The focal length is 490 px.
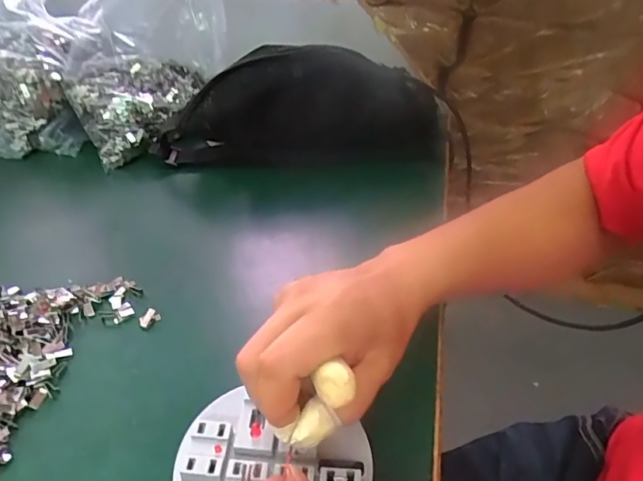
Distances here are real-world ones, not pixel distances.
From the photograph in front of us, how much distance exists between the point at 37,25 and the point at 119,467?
1.622 feet

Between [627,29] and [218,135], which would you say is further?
[627,29]

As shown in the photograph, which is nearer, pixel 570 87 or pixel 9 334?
pixel 9 334

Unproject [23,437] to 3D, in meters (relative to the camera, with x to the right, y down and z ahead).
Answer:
(-0.172, 0.114, 0.282)

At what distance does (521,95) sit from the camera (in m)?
1.216

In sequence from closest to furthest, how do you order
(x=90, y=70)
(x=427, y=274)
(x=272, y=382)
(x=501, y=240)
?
(x=272, y=382), (x=427, y=274), (x=501, y=240), (x=90, y=70)

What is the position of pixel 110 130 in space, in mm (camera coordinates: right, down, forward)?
(-224, -116, 517)

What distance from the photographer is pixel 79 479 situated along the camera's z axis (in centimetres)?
26.3

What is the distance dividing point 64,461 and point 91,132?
370 millimetres

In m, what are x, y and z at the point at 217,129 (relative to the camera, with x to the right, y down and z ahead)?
(-0.109, -0.116, 0.508)

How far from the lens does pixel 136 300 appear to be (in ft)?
1.209

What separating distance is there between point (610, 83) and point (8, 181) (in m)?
1.278

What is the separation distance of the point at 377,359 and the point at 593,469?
25.9cm

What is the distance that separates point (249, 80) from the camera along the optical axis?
0.472m

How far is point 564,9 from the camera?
43.10 inches

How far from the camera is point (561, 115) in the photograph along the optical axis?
4.073ft

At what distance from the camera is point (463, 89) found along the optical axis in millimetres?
1244

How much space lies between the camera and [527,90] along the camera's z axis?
121.7cm

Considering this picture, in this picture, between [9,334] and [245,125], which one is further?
[245,125]

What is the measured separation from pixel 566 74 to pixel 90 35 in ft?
3.524

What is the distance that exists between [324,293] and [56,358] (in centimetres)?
19.8

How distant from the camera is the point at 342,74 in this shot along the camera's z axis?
1.612ft

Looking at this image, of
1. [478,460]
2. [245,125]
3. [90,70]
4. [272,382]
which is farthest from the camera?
[90,70]
